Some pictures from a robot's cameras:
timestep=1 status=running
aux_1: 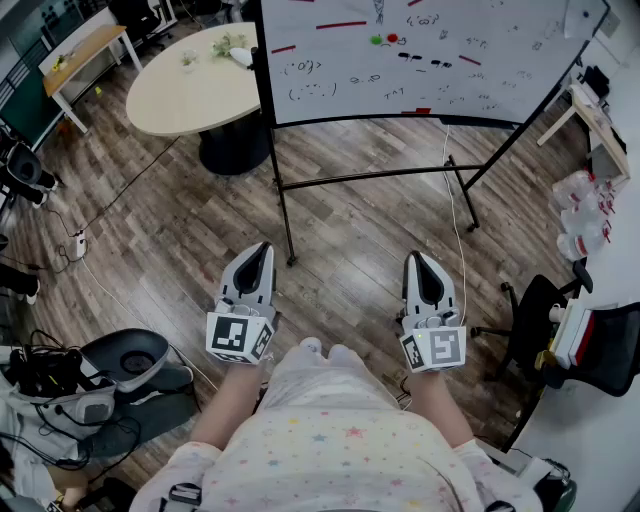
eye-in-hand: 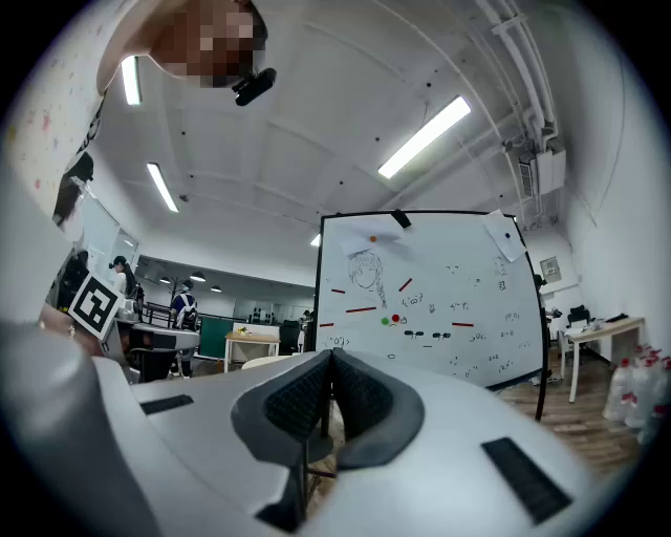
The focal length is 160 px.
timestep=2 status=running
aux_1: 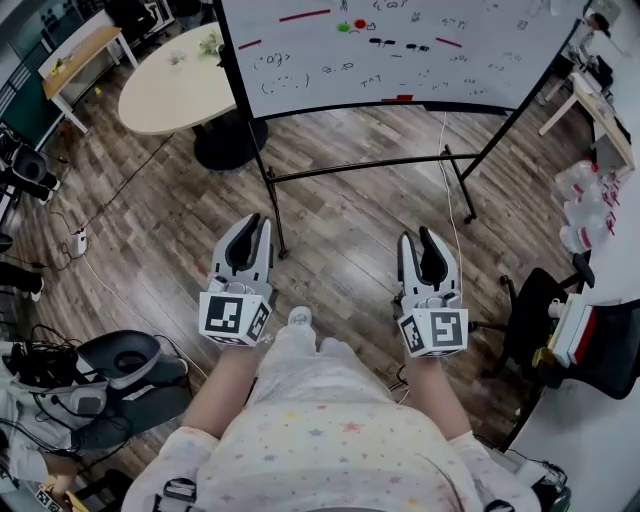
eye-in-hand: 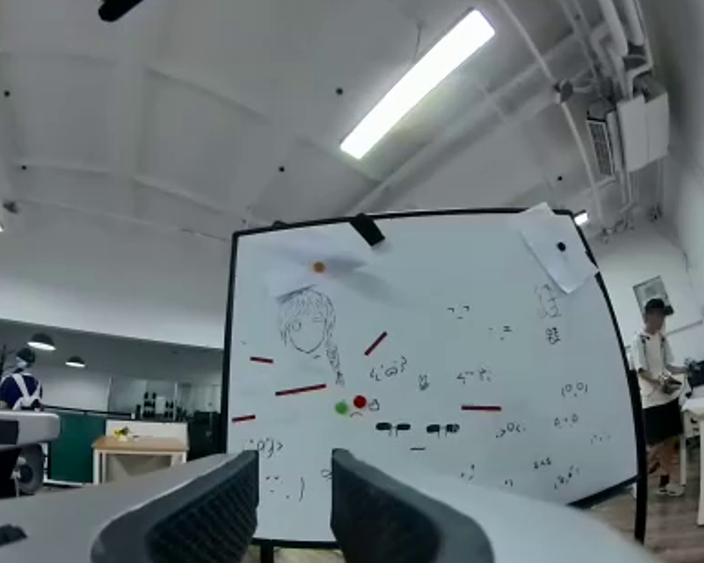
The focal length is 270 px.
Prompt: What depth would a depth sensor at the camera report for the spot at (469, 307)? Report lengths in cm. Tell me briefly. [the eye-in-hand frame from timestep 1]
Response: The spot at (469, 307) sits about 56 cm away.

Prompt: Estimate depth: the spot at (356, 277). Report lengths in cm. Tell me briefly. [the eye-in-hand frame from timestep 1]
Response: About 71 cm from the camera.

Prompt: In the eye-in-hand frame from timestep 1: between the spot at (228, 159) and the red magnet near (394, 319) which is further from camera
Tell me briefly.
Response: Looks like the spot at (228, 159).

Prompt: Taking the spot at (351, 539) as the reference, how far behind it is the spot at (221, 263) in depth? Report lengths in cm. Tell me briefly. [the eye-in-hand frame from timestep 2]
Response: Roughly 413 cm.

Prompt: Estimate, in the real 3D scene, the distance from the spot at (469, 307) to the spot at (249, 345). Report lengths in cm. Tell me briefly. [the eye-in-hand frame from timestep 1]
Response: 330 cm

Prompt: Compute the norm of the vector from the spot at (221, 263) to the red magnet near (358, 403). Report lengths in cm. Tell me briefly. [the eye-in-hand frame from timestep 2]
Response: Roughly 423 cm in a straight line.

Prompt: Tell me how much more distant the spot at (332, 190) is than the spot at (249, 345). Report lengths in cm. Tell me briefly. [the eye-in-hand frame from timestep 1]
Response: Roughly 45 cm farther from the camera.

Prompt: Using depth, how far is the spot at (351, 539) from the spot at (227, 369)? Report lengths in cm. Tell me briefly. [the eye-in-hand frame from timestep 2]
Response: It comes to 67 cm.

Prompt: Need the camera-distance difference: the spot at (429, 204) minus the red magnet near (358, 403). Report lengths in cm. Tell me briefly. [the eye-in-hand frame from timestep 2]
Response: It's 275 cm farther away.

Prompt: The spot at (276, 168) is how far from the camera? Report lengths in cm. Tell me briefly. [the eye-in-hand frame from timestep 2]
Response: About 299 cm from the camera.

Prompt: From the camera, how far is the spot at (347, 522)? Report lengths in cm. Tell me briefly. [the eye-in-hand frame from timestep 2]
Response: Its depth is about 8 cm.

